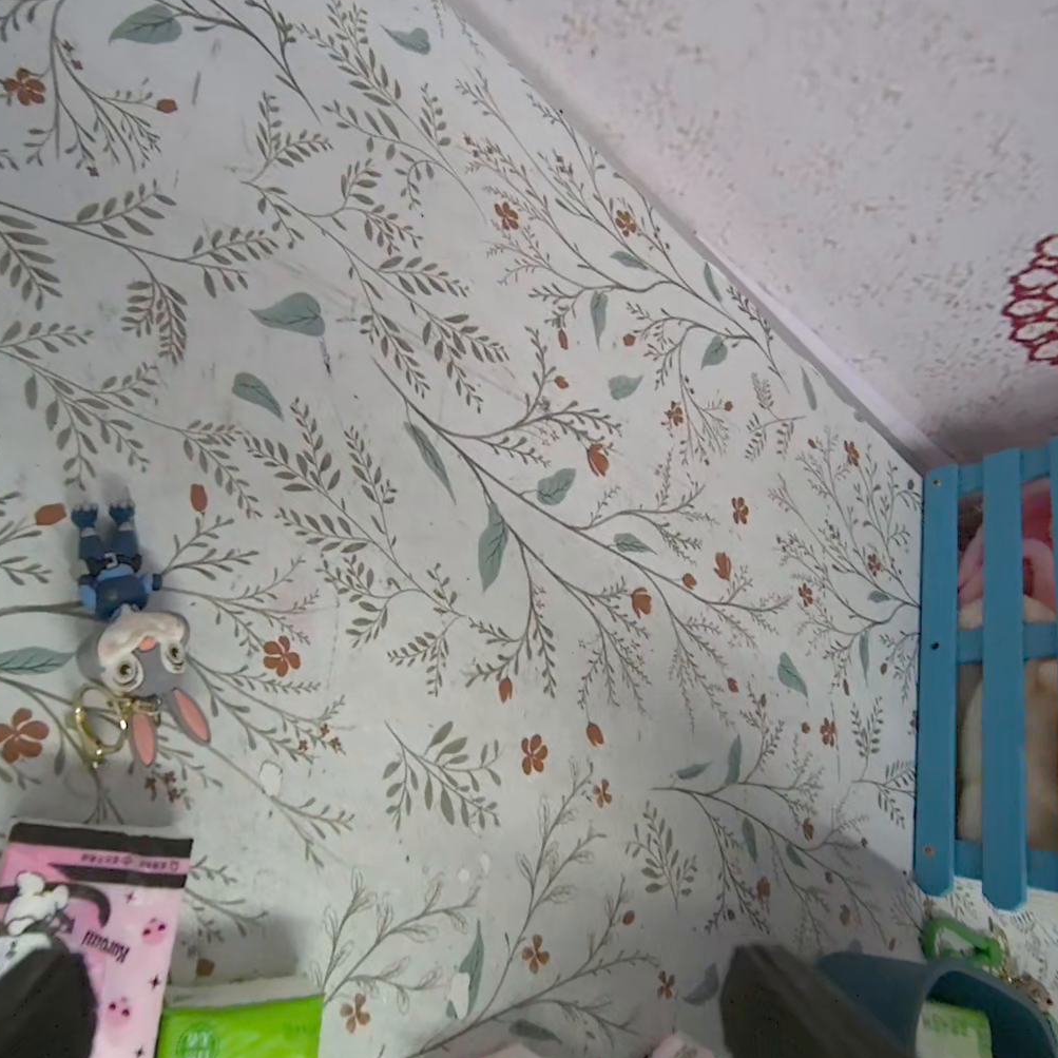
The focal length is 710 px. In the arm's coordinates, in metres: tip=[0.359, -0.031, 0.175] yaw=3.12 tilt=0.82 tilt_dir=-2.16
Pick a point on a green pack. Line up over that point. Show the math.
Green pack: at (239, 1035)
Where the gripper would land: (188, 843)
Offset right in the picture ≈ 0.018 m
Offset up in the picture ≈ -0.055 m
Picture right, in the arm's axes = (cos(yaw), sin(yaw)) = (cos(3.12), sin(3.12)) = (-1.000, 0.022)
Picture up, in the arm's axes = (-sin(yaw), cos(yaw)) = (-0.022, -1.000)
Move = offset right * picture right + offset up * picture up = 0.018 * (-1.000, 0.022) + (-0.055) * (-0.022, -1.000) = (-0.017, 0.055) m
Target = tip + move = (0.359, -0.031) + (-0.017, 0.055) = (0.342, 0.024) m
Length of the move = sqrt((-0.017)^2 + 0.055^2) = 0.058 m
Already lined up (within 0.02 m)? 0.058 >= 0.02, so no
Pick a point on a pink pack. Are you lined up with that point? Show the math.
Pink pack: at (92, 886)
Where the gripper would land: (188, 843)
Offset right in the picture ≈ -0.027 m
Offset up in the picture ≈ -0.010 m
Picture right, in the arm's axes = (cos(yaw), sin(yaw)) = (cos(3.12), sin(3.12)) = (-1.000, 0.022)
Picture up, in the arm's axes = (-sin(yaw), cos(yaw)) = (-0.022, -1.000)
Move = offset right * picture right + offset up * picture up = -0.027 * (-1.000, 0.022) + (-0.010) * (-0.022, -1.000) = (0.027, 0.009) m
Target = tip + move = (0.359, -0.031) + (0.027, 0.009) = (0.386, -0.022) m
Length of the move = sqrt(0.027^2 + 0.009^2) = 0.028 m
Lined up (within 0.02 m)? 0.028 >= 0.02, so no
